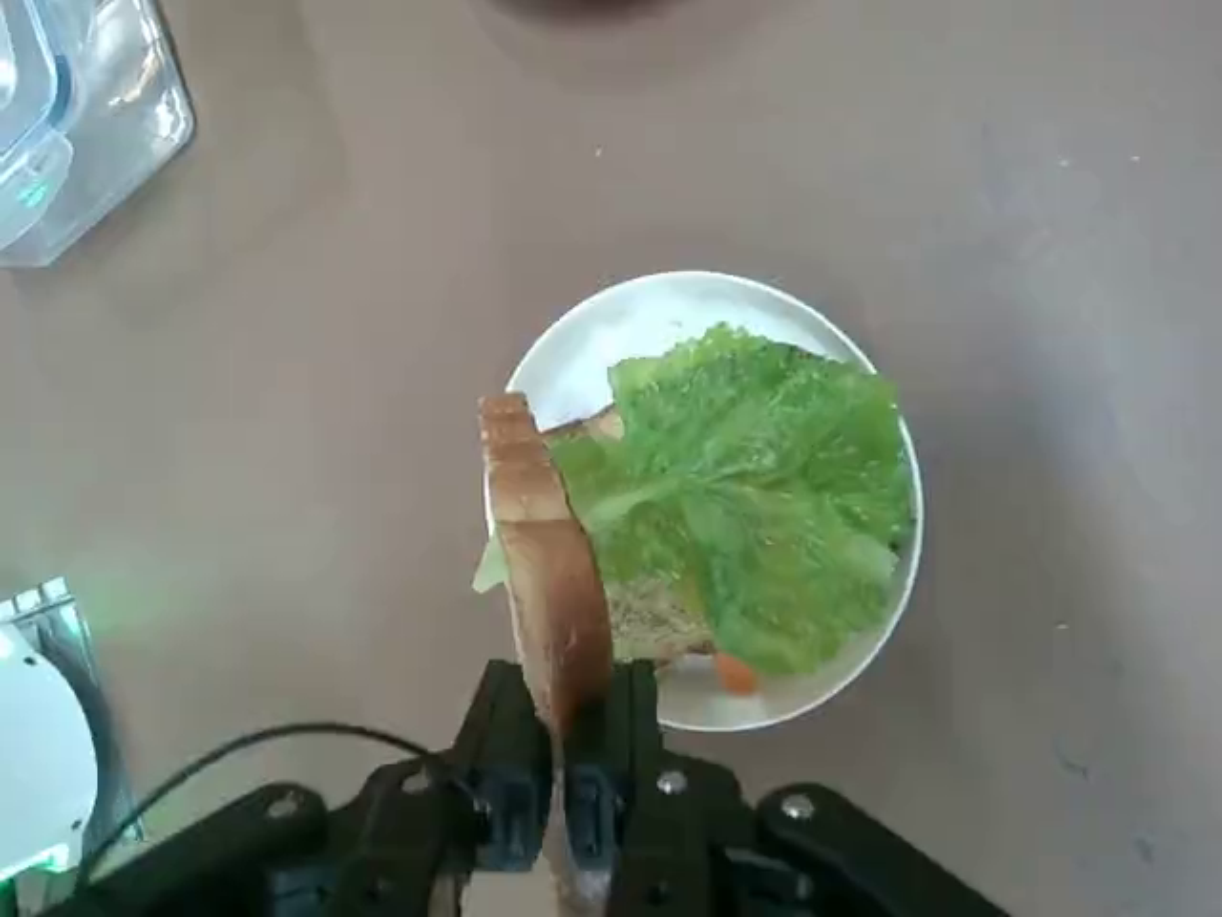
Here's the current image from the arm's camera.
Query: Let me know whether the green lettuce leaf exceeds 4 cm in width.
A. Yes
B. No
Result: A
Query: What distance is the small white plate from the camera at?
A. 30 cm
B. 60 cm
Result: A
